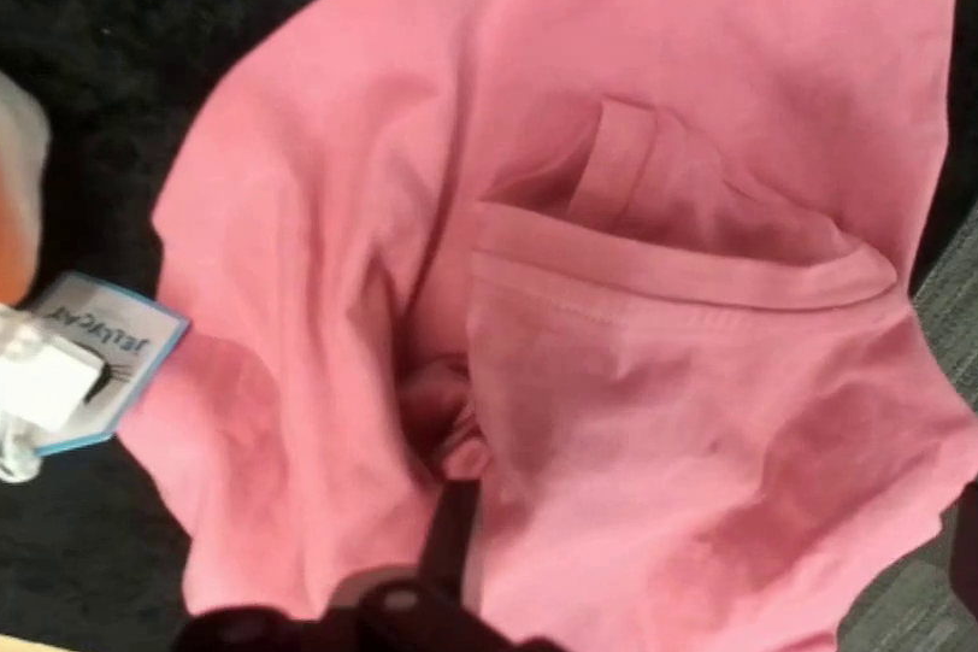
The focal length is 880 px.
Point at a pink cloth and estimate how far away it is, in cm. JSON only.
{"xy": [570, 339], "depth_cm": 19.5}
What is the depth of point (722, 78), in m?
0.215
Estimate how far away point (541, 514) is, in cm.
20.4
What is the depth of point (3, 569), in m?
0.264
